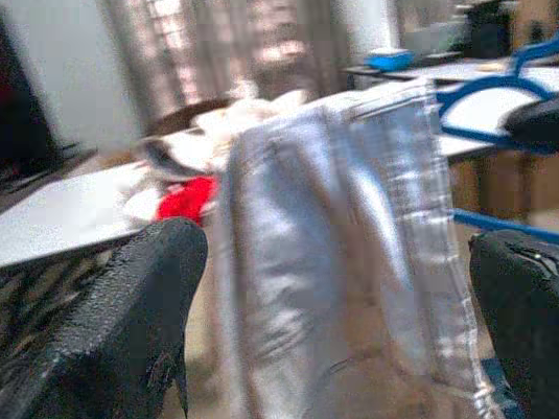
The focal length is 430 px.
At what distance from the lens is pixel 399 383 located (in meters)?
0.326

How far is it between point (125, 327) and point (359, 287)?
280mm

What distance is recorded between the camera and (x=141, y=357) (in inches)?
2.68

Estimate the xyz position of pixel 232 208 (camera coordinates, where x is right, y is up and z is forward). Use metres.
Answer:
(-0.039, 0.001, 0.355)

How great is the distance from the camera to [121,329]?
62mm

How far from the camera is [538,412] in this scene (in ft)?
0.235

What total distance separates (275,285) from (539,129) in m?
0.217

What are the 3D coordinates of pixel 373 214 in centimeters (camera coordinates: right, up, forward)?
(6.4, -0.4, 28.3)

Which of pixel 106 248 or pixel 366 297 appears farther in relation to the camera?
pixel 106 248

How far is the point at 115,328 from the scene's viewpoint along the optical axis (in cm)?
6.1

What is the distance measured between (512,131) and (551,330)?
220 mm

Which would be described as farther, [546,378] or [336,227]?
[336,227]

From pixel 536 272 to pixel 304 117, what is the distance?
24.3cm

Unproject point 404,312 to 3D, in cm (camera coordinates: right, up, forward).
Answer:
(8.7, -7.2, 29.0)

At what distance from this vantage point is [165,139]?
2.892 feet

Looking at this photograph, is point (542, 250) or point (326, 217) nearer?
point (542, 250)

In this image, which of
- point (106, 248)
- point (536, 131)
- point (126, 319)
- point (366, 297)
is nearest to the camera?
point (126, 319)

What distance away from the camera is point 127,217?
754mm

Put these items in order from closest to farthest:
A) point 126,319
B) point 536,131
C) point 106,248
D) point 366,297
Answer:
point 126,319, point 536,131, point 366,297, point 106,248

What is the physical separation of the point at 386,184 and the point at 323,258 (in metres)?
0.085

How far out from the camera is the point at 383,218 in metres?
0.281

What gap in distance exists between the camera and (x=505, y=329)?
0.266ft

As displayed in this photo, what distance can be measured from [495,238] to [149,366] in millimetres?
72
